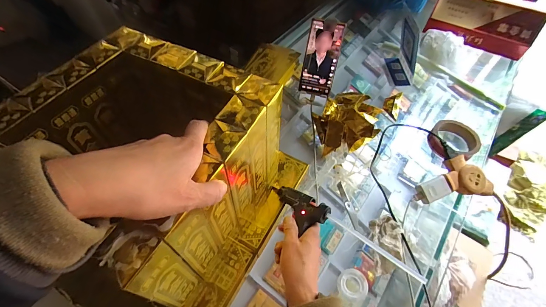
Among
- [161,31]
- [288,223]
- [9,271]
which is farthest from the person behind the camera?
[161,31]

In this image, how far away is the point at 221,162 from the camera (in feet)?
0.902

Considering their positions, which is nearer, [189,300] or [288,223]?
[189,300]

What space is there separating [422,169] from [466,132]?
213 mm

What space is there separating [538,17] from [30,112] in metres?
1.104

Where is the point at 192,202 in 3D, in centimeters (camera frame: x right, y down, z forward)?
(-6.6, 4.0, 22.9)

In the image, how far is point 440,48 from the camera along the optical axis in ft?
2.442

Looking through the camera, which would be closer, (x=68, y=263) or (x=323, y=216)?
(x=68, y=263)

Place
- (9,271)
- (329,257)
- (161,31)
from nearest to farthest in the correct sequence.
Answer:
(9,271)
(329,257)
(161,31)

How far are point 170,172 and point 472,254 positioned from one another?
80.4cm

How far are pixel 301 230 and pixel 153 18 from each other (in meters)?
1.689

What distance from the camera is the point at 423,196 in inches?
21.01

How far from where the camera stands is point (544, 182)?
50.11 inches

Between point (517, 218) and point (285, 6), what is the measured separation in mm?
1456

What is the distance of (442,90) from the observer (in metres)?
0.966

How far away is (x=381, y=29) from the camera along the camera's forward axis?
99.7 centimetres

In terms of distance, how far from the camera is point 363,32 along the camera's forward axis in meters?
0.936

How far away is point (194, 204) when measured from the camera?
0.232m

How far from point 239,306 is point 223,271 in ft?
0.567

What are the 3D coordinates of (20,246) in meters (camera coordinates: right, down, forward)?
(-0.131, 0.048, 0.145)

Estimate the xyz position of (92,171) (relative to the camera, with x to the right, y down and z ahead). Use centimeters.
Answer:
(-11.5, 1.1, 17.9)

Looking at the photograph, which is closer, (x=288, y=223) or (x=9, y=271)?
(x=9, y=271)

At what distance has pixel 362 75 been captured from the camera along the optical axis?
2.886 feet
